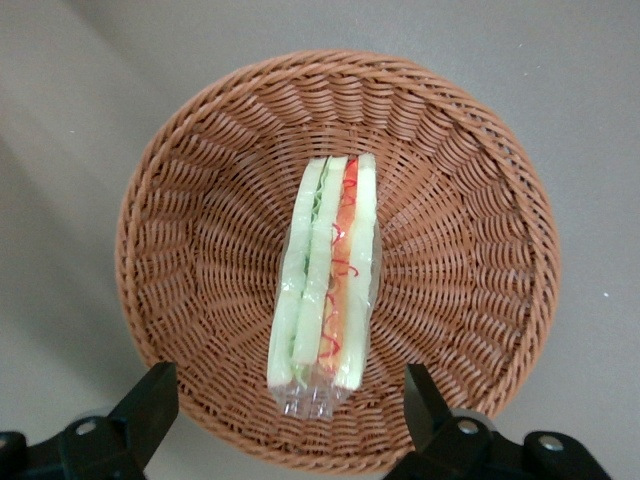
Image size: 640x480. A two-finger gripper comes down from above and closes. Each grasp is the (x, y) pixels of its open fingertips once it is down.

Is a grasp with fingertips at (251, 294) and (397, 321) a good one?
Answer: Yes

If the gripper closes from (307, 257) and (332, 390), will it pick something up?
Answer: No

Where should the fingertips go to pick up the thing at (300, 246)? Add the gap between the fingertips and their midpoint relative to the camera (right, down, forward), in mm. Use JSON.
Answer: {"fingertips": [[247, 289], [403, 312]], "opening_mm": 86, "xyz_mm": [1, 30, 211]}

